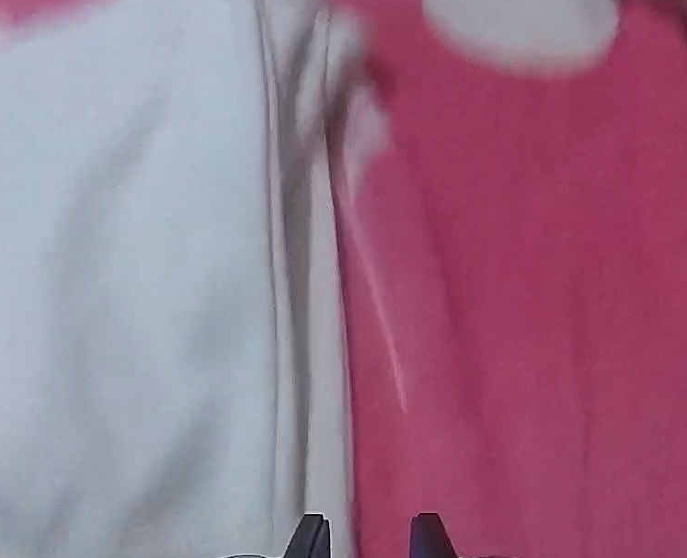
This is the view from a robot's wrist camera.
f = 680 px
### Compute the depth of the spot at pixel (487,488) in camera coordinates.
7.7 in or so.

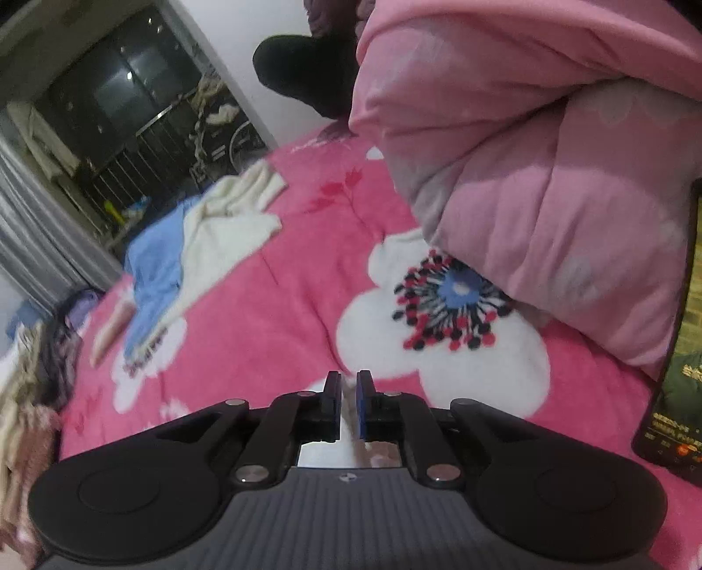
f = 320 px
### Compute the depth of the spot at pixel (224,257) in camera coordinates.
19.8 in or so.

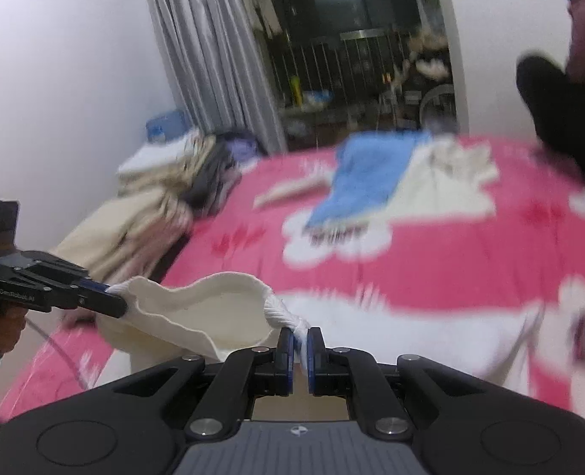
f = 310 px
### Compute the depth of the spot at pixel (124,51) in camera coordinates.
59.3 in or so.

